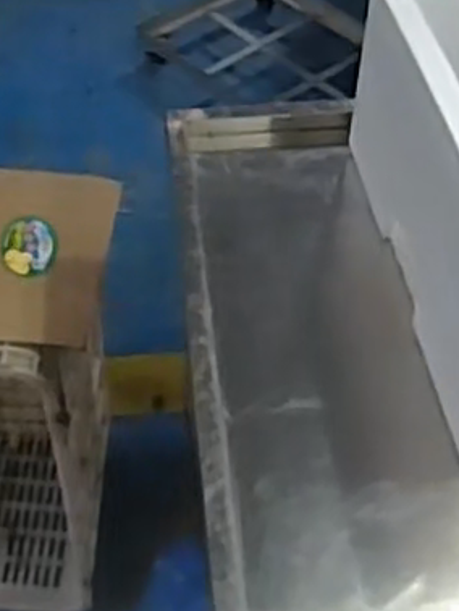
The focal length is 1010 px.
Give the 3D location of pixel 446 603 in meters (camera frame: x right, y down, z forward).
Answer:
(0.140, 0.193, 0.677)

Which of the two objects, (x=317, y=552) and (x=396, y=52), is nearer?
(x=317, y=552)

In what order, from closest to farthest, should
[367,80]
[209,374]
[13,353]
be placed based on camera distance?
1. [209,374]
2. [367,80]
3. [13,353]

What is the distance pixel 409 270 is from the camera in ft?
2.744

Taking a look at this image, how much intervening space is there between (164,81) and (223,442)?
1.707m

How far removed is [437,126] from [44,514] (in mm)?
1102

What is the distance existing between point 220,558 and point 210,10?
1.935 metres

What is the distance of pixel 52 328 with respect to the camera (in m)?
1.116

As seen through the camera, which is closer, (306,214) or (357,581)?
(357,581)

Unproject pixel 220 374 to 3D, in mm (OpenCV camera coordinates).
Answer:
(-7, 52, 778)

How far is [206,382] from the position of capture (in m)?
0.757

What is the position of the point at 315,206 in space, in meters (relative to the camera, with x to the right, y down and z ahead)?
(0.077, -0.090, 0.910)

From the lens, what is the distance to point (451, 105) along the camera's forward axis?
697 millimetres

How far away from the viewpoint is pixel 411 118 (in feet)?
2.494

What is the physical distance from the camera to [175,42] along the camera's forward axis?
2.371 meters

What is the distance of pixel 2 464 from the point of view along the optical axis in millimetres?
1633

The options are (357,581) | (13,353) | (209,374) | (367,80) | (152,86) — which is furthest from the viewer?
(152,86)

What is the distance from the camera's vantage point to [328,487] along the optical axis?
28.56 inches

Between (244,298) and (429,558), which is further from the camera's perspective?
(244,298)

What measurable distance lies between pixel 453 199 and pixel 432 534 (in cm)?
22.7

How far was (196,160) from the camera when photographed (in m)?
0.930

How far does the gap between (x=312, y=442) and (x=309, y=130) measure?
342 mm

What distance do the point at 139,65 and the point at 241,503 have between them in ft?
5.864
